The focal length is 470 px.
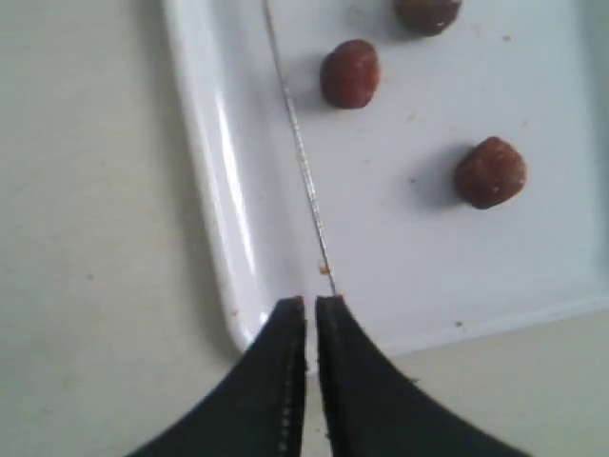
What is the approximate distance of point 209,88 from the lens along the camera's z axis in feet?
0.670

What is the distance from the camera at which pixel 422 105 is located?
0.211 meters

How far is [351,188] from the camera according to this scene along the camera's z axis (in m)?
0.212

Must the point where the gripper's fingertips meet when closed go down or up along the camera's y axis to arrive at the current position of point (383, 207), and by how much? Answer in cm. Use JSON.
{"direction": "up", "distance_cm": 3.2}

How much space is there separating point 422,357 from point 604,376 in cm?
8.8

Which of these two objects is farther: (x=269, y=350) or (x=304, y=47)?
(x=304, y=47)

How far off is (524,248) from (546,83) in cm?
7.5

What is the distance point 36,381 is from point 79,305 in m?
0.040

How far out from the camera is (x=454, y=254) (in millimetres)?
216

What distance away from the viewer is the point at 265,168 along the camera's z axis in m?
0.210

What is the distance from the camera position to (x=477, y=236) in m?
0.216

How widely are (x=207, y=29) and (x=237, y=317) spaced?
126 mm

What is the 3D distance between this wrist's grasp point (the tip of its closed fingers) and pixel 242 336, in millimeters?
95

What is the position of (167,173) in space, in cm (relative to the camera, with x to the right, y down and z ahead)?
(-6.0, -1.5, 21.0)

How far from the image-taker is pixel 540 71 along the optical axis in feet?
0.696

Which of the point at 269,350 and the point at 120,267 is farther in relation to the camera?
the point at 120,267

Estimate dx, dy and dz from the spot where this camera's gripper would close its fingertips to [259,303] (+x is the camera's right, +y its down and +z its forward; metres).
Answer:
(-0.021, 0.012, 0.094)

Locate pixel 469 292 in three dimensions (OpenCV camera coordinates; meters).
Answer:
(0.077, 0.040, 0.218)

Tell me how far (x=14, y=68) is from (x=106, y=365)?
0.450 ft

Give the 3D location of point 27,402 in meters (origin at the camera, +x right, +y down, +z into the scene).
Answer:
(-0.125, 0.089, 0.215)

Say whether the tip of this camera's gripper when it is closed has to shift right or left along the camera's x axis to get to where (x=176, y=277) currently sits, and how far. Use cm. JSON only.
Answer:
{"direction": "left", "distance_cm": 5.9}

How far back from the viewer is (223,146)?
0.678 ft

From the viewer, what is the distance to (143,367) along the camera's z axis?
21.5 cm

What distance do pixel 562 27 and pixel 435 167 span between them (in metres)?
0.084
